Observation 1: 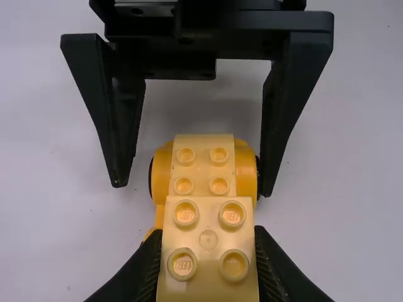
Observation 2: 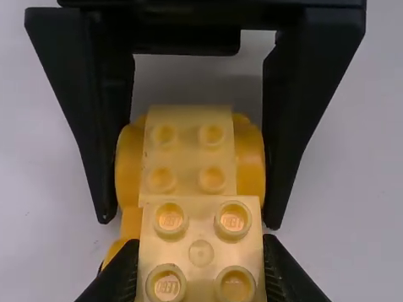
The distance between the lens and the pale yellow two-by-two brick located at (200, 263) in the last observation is 8.2 centimeters.
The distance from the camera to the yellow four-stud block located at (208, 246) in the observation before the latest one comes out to 8.7 centimeters.
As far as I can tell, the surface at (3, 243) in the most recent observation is 13.9 centimeters from the camera.
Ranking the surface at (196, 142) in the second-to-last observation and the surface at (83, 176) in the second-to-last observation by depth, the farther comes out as the surface at (83, 176) in the second-to-last observation.
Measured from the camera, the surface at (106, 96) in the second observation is 11.2 centimeters away.
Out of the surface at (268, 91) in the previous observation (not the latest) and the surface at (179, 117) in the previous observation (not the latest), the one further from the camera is the surface at (179, 117) in the previous observation (not the latest).
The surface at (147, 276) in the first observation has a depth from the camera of 6.6 centimeters.
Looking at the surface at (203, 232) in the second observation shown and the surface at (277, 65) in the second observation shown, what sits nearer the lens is the surface at (203, 232) in the second observation shown.
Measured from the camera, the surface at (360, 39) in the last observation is 9.6 centimeters away.
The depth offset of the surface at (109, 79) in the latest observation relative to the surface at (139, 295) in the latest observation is 3.7 centimeters.
